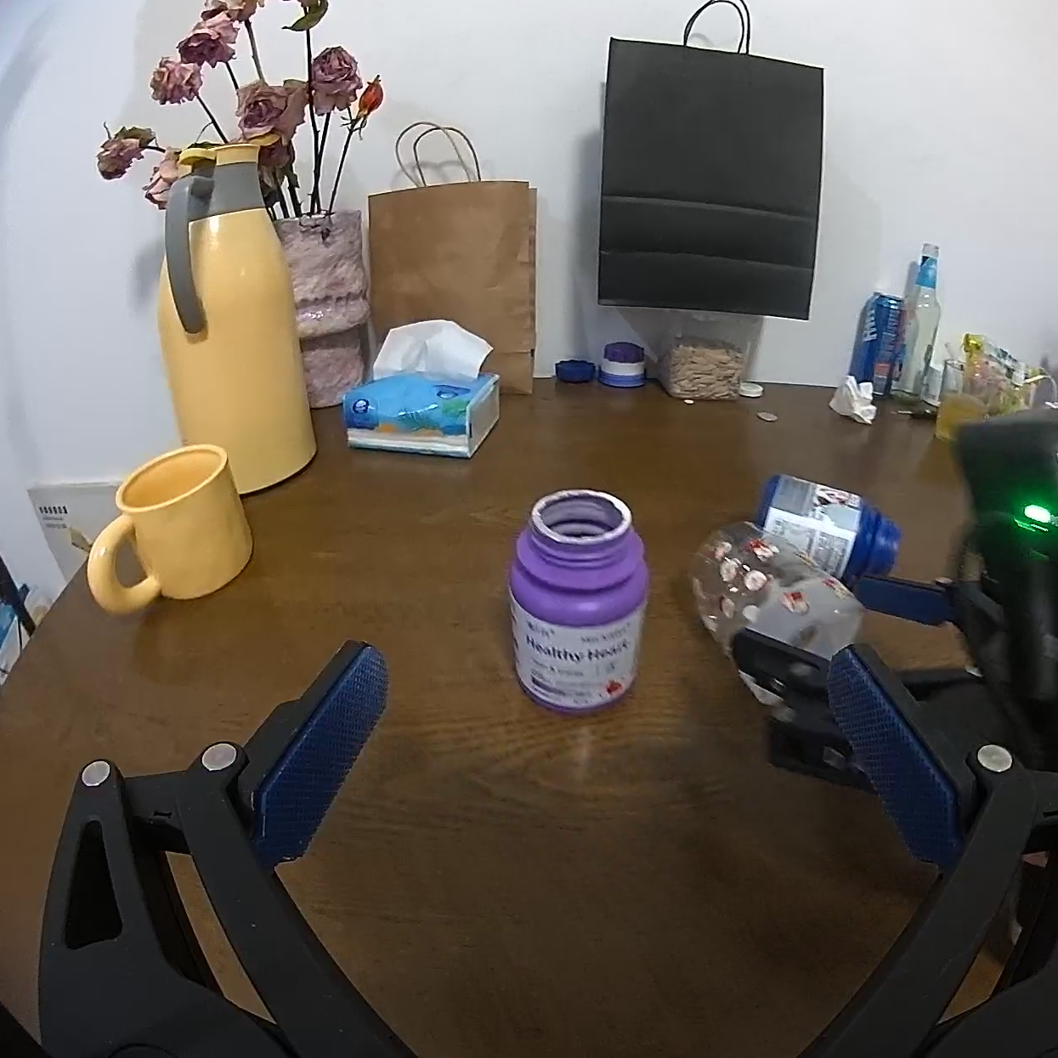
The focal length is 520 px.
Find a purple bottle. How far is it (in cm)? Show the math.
Position in the image: (578, 572)
Opposite edges: (511, 601), (645, 601)
Span in the image = 645 - 511 = 134 px
Actual span ≈ 5.7 cm
Depth = focal length × actual span / span in the image = 520 × 5.7 / 134 = 22.1 cm
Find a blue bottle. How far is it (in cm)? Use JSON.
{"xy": [833, 526], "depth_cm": 30.6}
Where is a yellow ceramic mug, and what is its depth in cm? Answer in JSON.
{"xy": [182, 511], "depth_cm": 25.1}
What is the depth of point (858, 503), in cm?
31.3
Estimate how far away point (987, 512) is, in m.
0.105
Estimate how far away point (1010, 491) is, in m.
0.098
